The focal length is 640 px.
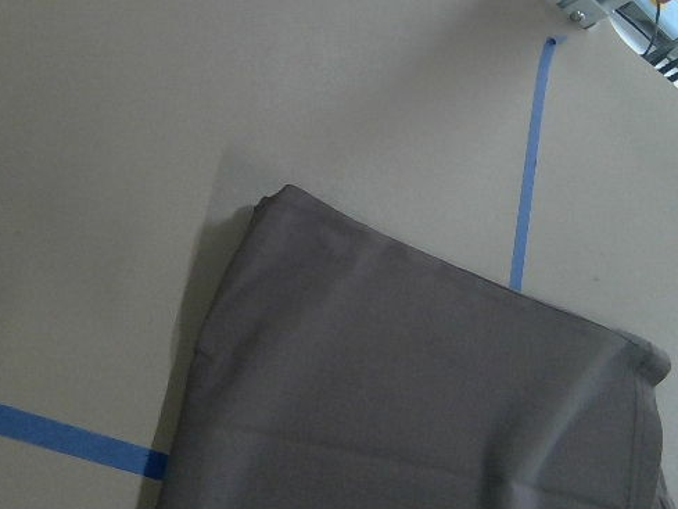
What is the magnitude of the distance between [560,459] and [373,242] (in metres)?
0.175

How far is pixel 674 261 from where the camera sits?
50.4cm

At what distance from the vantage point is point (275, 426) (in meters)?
0.287

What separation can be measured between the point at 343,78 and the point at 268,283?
12.7 centimetres

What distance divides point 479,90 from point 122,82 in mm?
232

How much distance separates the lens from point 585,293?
0.434m

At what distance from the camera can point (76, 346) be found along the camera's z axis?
24.7cm

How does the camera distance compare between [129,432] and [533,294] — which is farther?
[533,294]

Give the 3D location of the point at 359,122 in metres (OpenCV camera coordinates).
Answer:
(0.011, -0.072, 0.353)

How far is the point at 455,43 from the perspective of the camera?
0.412 metres

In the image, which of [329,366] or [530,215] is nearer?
[329,366]

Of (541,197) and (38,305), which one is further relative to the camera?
(541,197)

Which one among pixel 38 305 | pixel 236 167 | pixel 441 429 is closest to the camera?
pixel 38 305

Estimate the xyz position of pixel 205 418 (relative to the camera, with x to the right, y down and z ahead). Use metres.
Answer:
(-0.056, 0.068, 0.269)

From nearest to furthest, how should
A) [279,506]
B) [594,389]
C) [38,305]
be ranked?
1. [38,305]
2. [279,506]
3. [594,389]

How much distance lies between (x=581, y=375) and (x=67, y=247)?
315 mm

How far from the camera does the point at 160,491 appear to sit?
254 millimetres

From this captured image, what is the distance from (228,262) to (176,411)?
68mm

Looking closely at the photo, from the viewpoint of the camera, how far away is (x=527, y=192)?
422 mm

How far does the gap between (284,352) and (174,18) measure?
16.6cm

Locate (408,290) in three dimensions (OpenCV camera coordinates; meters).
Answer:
(0.037, 0.019, 0.348)

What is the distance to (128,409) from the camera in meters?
0.253

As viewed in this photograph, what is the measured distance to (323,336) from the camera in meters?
0.311
